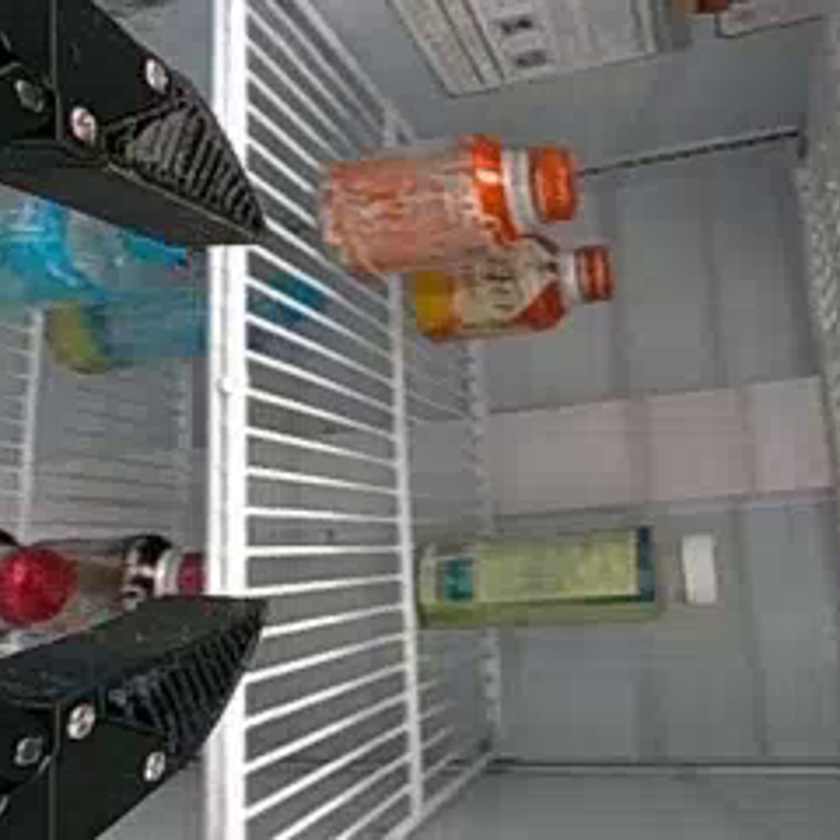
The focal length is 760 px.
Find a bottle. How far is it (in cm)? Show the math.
Position in the image: (428, 204)
Edges: (322, 225), (577, 178)
Size in the image = √((577 - 322)² + (225 - 178)²) = 259 px
Physical size ≈ 13.1 cm
Depth = focal length · physical size / size in the image = 760 · 13.1 / 259 = 38.4 cm
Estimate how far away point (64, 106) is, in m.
0.113
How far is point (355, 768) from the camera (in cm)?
60.3
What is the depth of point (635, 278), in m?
0.642
